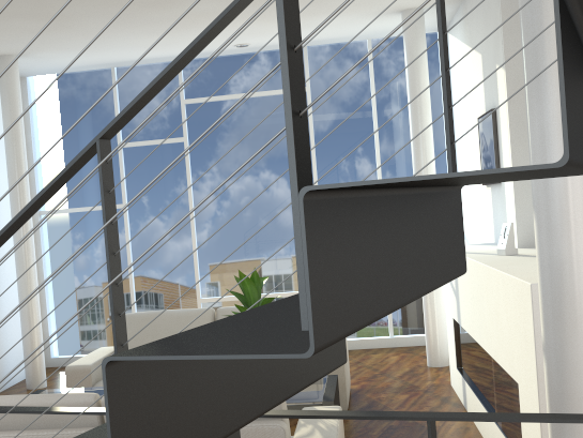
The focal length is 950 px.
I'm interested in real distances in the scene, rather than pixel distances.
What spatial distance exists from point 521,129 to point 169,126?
3.39 metres

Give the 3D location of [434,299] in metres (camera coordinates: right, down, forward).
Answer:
(0.96, 0.54, 6.49)

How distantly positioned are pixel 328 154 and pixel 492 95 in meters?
2.24

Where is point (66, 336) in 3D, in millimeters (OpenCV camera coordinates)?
(-1863, 977, 7714)

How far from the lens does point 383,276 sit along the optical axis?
1.22 meters

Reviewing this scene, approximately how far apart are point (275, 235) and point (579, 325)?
17.3 feet

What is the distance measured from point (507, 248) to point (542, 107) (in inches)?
87.5

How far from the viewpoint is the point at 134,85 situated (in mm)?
7654

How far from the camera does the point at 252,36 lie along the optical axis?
691cm

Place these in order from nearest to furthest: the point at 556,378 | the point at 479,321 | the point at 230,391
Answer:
1. the point at 230,391
2. the point at 556,378
3. the point at 479,321

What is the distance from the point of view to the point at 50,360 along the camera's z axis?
7.67m

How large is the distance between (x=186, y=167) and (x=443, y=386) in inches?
113

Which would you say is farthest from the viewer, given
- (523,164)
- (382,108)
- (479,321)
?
(382,108)

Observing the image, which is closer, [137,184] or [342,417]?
[342,417]

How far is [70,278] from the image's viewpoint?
770 centimetres

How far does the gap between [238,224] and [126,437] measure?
21.6 ft

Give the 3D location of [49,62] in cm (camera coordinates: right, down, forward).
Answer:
(-184, -119, 711)

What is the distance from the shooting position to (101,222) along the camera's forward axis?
302 inches

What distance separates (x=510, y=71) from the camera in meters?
5.05

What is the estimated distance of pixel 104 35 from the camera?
6319 millimetres

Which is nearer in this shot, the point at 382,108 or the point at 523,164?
the point at 523,164

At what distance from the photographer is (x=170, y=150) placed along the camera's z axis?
7.64 meters
